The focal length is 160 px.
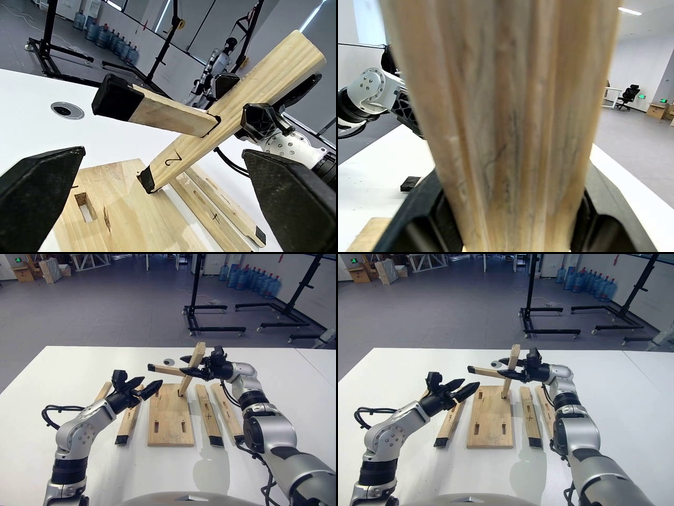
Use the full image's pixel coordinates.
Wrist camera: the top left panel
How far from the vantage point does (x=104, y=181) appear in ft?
0.67

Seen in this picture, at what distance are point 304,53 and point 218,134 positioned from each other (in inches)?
3.98

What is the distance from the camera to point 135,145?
34.9 centimetres

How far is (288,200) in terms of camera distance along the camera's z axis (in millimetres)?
59

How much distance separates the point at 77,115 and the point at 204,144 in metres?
0.27

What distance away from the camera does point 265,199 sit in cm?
7.2

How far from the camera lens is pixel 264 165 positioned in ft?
0.25

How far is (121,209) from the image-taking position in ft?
0.61

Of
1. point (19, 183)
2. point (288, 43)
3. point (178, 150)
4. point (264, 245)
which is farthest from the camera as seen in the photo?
point (264, 245)

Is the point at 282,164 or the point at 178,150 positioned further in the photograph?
the point at 178,150

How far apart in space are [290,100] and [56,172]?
233 millimetres

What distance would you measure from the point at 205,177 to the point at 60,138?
0.948ft

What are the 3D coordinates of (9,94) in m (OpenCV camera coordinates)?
(-0.278, -0.056, 0.288)

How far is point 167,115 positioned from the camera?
140mm

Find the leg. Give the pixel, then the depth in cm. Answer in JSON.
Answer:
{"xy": [226, 127], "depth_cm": 17.6}

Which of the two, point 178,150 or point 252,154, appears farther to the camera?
point 178,150

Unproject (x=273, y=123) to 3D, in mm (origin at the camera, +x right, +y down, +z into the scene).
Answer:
(107, -3, 166)

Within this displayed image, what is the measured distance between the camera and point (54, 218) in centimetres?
6.6
